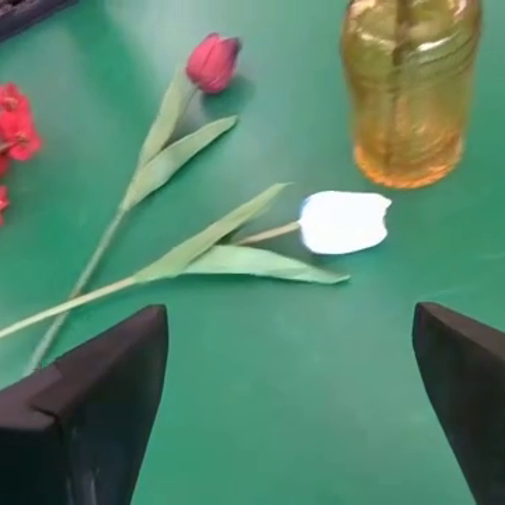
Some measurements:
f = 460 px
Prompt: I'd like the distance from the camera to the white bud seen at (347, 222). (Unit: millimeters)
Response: Approximately 245 millimeters

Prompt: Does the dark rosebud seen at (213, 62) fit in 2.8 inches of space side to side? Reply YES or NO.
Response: YES

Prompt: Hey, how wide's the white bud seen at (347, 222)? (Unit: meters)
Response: Approximately 0.047 meters

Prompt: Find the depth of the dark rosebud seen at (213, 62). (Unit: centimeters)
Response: Approximately 33.6 centimeters

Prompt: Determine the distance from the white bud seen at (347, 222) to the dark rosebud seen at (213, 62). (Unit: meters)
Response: Approximately 0.172 meters

